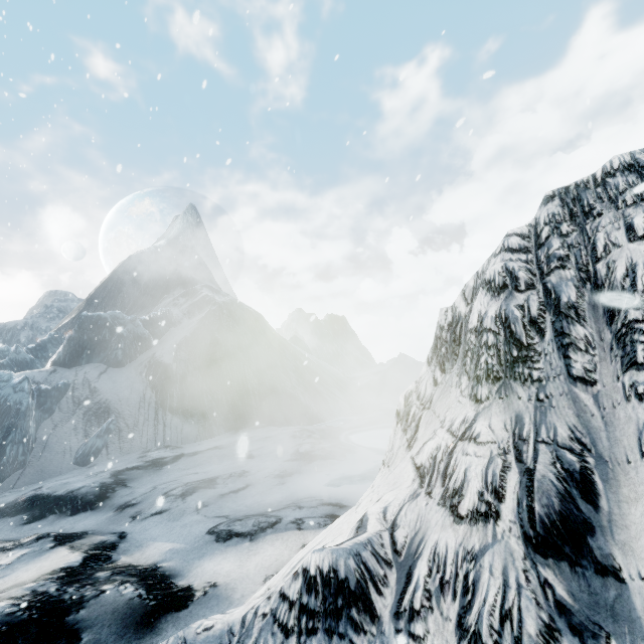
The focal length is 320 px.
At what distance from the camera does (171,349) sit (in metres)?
23.6

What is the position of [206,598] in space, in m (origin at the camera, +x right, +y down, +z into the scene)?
(-1.53, 3.68, 4.29)

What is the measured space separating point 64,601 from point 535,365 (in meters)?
6.11

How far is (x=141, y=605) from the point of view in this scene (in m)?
4.02

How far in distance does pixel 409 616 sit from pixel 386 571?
0.33m

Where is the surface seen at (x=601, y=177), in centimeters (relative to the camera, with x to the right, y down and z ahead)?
(313, -162, 361)

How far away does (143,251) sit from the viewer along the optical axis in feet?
151

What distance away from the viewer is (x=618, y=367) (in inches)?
97.1

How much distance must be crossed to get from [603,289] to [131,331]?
2749 cm

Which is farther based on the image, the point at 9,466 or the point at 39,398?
the point at 39,398

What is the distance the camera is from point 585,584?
5.82 ft

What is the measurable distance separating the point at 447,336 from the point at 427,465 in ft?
5.85

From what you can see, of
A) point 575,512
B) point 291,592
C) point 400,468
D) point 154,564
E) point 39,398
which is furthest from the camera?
point 39,398

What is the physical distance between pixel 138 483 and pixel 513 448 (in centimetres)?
1244

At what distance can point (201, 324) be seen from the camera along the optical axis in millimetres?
25656

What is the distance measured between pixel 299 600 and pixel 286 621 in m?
0.14

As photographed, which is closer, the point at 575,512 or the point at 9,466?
the point at 575,512

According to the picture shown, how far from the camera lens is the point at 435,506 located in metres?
2.51

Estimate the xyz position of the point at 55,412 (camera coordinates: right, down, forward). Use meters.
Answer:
(-14.93, 5.05, 18.06)

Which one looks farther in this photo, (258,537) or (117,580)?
(258,537)

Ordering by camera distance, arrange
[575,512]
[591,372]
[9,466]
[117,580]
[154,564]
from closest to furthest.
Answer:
[575,512]
[591,372]
[117,580]
[154,564]
[9,466]

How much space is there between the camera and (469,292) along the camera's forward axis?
4.23m

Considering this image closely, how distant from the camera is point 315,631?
6.89 ft
